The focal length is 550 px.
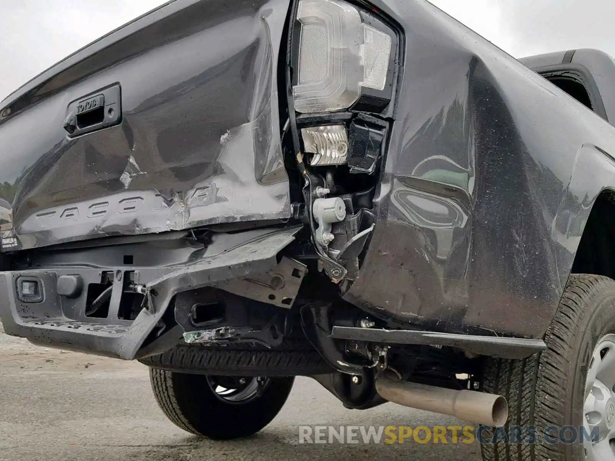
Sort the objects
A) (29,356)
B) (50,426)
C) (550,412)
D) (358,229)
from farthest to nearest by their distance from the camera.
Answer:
(29,356) > (50,426) > (550,412) > (358,229)

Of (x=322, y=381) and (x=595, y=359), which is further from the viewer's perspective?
(x=322, y=381)

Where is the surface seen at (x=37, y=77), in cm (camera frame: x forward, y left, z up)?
(238, 117, 66)

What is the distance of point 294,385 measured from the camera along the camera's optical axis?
5.46 meters

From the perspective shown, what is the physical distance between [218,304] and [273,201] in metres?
0.41

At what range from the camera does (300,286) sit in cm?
173

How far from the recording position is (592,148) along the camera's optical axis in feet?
7.30

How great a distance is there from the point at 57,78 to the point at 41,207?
564 mm

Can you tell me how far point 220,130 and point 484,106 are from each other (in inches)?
33.1

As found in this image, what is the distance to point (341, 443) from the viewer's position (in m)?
3.26

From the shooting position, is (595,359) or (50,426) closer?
(595,359)

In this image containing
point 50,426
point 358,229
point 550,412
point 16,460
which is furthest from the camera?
point 50,426

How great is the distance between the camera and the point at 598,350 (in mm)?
2113

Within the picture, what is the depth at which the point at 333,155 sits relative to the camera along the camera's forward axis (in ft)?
4.95

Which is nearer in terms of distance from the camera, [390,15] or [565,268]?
[390,15]

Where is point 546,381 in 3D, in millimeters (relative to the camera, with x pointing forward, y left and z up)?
(1905, -831, -526)

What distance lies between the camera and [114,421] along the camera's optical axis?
12.1ft

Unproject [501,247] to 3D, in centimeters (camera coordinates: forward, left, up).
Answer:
(177, -62, -6)

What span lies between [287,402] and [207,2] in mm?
3600

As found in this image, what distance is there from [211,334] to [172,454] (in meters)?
1.66

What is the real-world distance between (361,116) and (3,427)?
10.3ft

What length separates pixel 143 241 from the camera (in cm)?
201

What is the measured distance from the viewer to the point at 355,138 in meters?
1.48
